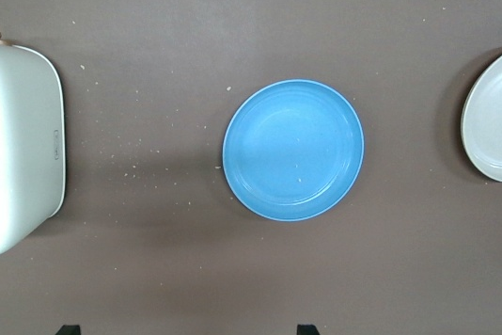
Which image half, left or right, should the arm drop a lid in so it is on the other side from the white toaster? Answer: Right
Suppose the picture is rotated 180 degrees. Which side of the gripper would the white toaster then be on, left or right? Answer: Right
